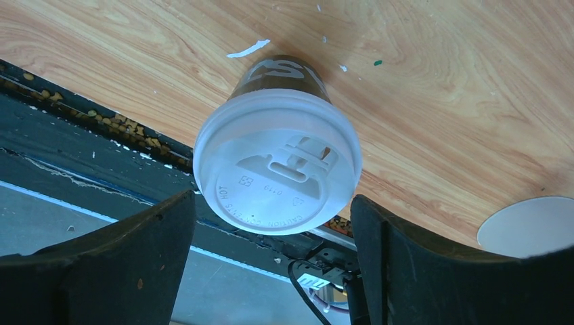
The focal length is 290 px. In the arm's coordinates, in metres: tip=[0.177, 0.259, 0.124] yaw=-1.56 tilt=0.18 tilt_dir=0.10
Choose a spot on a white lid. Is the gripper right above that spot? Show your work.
White lid: at (277, 162)
Spot straight below the gripper: (272, 193)
Error right in the image ≈ 0.003 m
Error up in the image ≈ 0.021 m
Image right, in the arm's axes = (cos(yaw), sin(yaw)) = (cos(-1.56), sin(-1.56)) = (0.011, -1.000)
Image up, in the arm's axes = (-sin(yaw), cos(yaw)) = (1.000, 0.011)
Move = error right * image right + error up * image up = 0.003 * (0.011, -1.000) + 0.021 * (1.000, 0.011) = (0.021, -0.003) m
Target = tip + move = (0.177, 0.259) + (0.021, -0.003) = (0.198, 0.256) m
Distance to move = sqrt(0.021^2 + (-0.003)^2) = 0.021 m
Lined up (within 0.02 m)? 0.021 >= 0.02, so no
